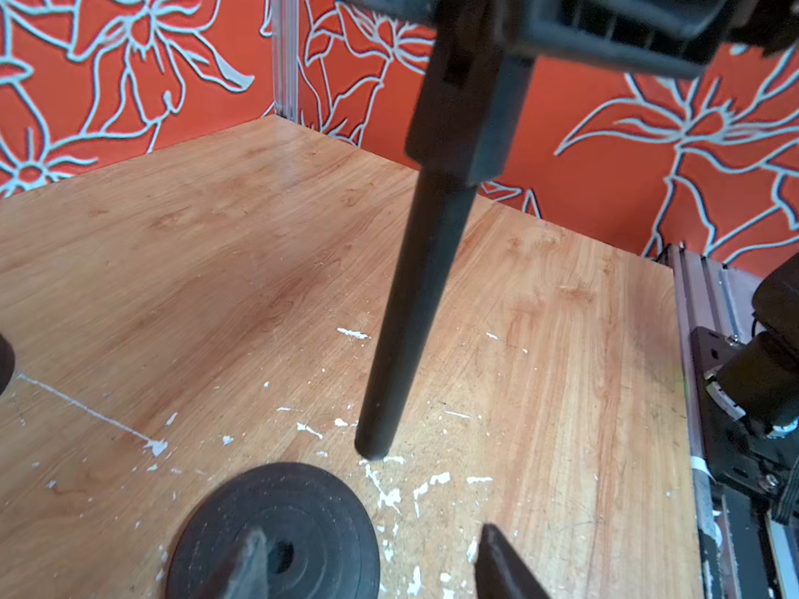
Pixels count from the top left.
am i left of the thin black pole at pixel (444, 196)
Answer in JSON.

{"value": true}

Robot, how far forward along the gripper's pointing direction is the thin black pole at pixel (444, 196) from your fingertips in cm? Answer in JSON.

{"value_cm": 3.6}

In the camera on the hand, the thin black pole at pixel (444, 196) is how much up or down from the gripper center line in cm? Answer in JSON. Positive means up.

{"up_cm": 7.3}

